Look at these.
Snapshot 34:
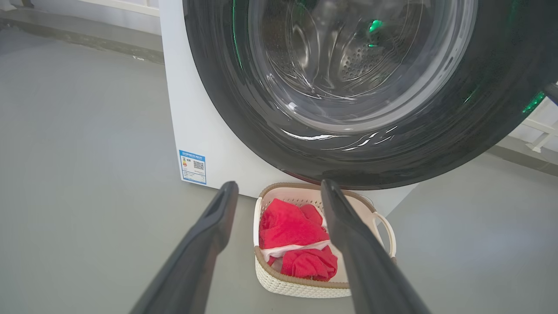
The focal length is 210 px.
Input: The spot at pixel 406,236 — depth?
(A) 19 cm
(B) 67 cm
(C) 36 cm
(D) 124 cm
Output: B
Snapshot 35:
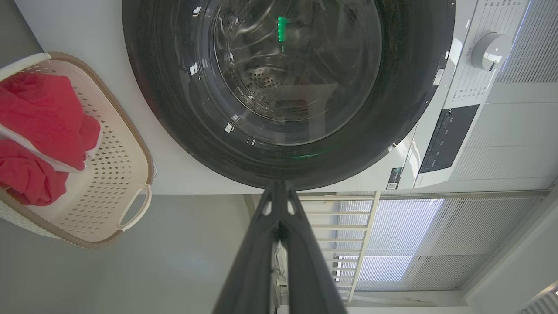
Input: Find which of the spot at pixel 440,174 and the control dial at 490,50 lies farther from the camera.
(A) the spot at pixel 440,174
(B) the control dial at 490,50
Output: A
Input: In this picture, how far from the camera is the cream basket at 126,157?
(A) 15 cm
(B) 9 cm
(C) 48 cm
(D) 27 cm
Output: C
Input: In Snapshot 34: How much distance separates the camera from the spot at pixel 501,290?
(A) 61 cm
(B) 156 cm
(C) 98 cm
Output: A
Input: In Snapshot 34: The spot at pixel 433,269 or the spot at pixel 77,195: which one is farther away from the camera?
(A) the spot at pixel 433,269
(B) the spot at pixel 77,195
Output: A
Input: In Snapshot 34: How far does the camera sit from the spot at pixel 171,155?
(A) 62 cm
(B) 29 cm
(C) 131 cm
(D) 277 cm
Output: A
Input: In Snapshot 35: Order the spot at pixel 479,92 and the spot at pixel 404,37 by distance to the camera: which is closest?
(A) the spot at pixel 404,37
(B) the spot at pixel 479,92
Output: A
